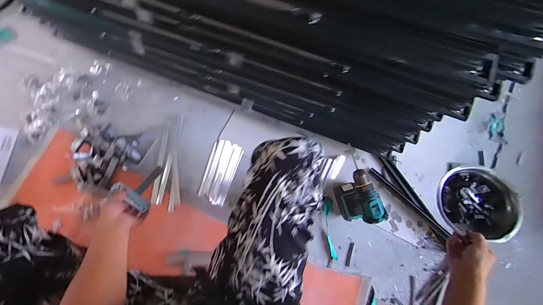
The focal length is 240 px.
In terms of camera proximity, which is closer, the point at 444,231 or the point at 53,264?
the point at 53,264

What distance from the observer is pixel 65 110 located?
96.0 centimetres

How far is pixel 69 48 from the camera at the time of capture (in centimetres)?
108.7

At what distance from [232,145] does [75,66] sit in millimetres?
742

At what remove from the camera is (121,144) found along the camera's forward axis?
0.874 meters

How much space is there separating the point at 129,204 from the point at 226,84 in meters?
0.475

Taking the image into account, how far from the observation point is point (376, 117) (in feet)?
2.196

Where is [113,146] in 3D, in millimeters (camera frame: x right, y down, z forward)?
(-591, -23, 886)

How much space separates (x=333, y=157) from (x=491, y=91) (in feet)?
1.618

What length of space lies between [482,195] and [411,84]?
35.1cm

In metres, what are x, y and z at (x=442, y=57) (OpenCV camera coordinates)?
(0.234, -0.131, 0.325)

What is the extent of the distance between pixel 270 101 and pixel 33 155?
3.127 ft

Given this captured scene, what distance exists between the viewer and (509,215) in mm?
550

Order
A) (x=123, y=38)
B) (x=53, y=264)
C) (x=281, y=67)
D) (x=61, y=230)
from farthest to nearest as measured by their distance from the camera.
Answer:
(x=61, y=230), (x=123, y=38), (x=281, y=67), (x=53, y=264)

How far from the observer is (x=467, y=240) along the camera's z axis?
1.776ft

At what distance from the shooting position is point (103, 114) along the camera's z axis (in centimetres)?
96.8

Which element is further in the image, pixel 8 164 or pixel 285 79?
pixel 8 164

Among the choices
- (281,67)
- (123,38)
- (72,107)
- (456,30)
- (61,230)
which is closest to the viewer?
(456,30)

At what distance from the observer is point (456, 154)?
91.0 centimetres

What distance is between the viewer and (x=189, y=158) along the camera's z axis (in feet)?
3.013

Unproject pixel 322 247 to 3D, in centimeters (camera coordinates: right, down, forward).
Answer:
(18.0, 34.0, 84.7)

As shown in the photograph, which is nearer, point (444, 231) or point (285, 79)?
point (285, 79)

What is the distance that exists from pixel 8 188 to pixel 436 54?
140.0 centimetres
